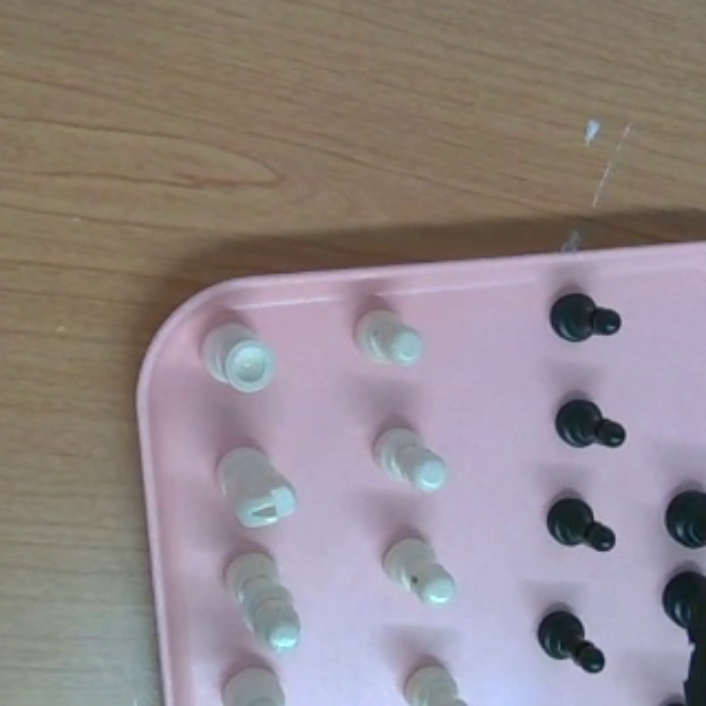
Moving straight along its axis, the tool tip reaches the level of the pink tray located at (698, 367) after 188mm.
From the viewpoint of this photo, the black pawn located at (574, 523) is 280mm away.
Seen from the wrist camera, the pink tray is offset from the fingertips by 139mm to the right.
The black pawn located at (574, 523) is positioned to the gripper's right.
